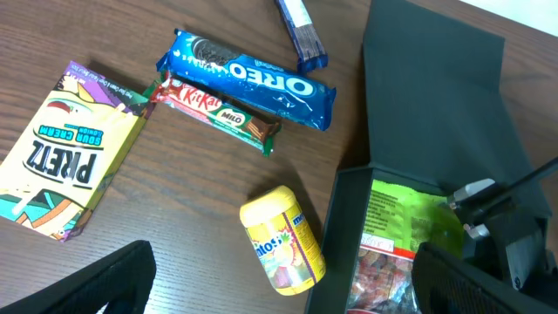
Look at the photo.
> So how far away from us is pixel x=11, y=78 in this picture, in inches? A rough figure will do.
11 inches
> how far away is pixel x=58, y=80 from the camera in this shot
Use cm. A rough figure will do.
26 centimetres
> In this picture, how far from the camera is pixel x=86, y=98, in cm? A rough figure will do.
26 centimetres
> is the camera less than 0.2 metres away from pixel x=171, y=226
no
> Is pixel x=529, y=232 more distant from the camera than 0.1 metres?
yes
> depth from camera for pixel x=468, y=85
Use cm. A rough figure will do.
37 centimetres
